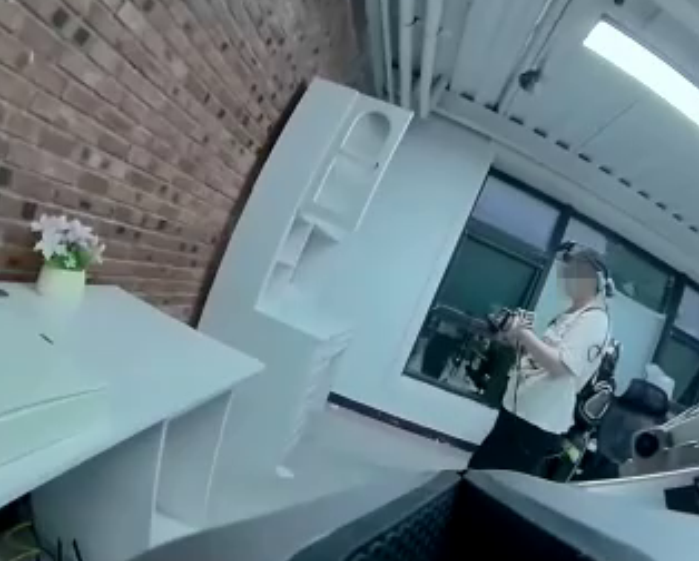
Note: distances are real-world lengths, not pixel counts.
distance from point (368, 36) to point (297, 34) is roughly eighty-four centimetres
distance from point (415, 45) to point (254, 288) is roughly one hundred seventy-nine centimetres
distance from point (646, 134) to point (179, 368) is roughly two hundred ninety-seven centimetres
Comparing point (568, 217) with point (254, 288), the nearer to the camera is point (254, 288).
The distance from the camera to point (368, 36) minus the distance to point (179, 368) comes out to one hundred twenty-four centimetres.
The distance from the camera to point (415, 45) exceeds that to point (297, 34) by fifty-six centimetres.
